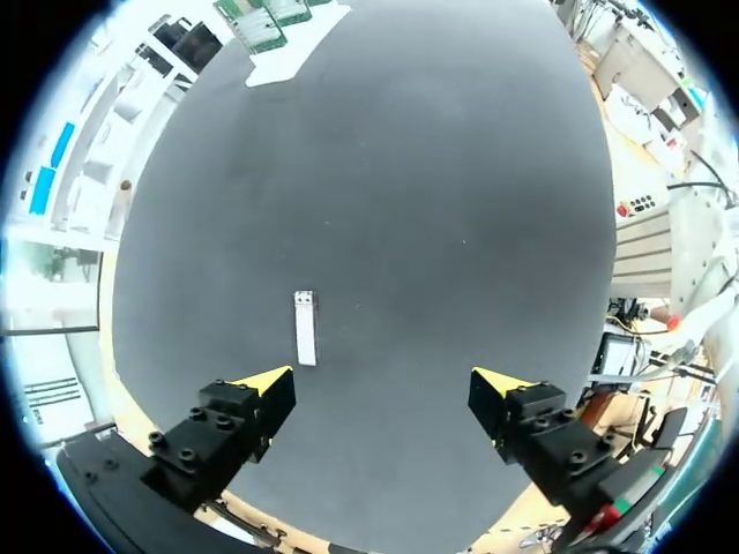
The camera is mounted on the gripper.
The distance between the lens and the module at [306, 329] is 0.172 meters.
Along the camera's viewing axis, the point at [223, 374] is 0.182 meters out.
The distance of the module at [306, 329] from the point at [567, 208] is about 0.237 meters.
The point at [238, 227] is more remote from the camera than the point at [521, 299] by 0.033 meters.
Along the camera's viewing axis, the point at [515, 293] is 0.158 meters out.
